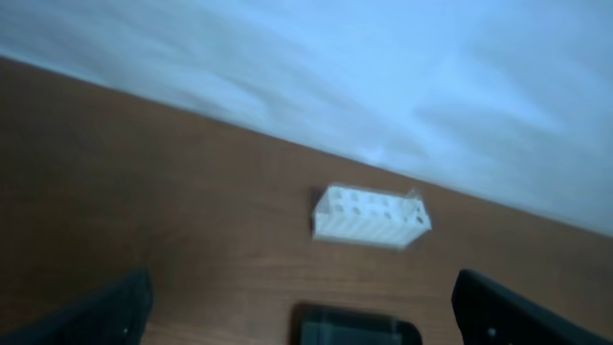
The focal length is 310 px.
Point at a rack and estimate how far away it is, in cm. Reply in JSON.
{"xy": [372, 216], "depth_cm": 50.3}
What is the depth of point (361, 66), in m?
0.51
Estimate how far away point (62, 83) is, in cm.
57.7
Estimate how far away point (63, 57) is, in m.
0.57
